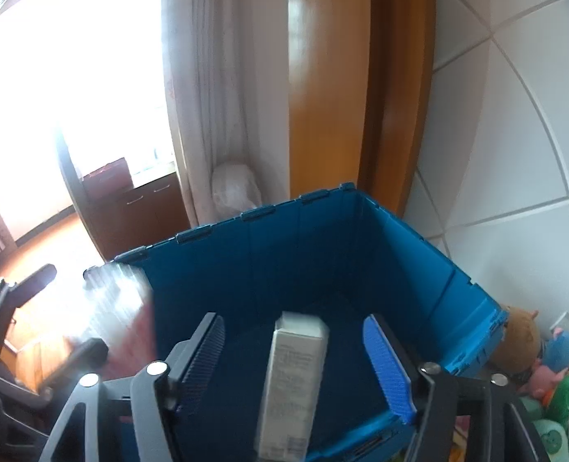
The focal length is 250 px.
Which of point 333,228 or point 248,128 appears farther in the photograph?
point 248,128

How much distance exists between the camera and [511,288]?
49.0cm

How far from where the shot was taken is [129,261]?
0.36 meters

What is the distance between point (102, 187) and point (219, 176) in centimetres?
66.4

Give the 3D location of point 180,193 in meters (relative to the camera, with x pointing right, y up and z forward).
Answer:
(-0.594, 0.221, 1.352)

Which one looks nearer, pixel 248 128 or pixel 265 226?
pixel 265 226

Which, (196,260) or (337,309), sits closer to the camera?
(196,260)

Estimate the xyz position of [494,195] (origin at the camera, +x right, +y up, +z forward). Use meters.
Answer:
(0.534, 0.103, 0.477)

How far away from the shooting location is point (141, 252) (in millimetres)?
370

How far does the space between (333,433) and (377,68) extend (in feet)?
2.68

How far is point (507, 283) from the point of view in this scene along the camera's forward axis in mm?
500

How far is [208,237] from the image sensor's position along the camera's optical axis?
16.42 inches

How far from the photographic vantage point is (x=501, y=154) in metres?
0.42

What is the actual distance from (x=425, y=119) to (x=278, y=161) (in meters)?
0.81

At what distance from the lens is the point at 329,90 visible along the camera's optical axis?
611 millimetres

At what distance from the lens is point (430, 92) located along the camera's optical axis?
512 mm

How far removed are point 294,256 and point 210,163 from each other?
3.022ft
